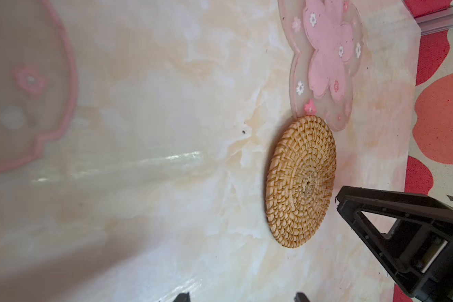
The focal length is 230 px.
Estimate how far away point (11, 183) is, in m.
0.07
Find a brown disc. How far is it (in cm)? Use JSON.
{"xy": [302, 166], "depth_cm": 19.1}
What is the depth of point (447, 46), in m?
0.51
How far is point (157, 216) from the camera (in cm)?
11.1
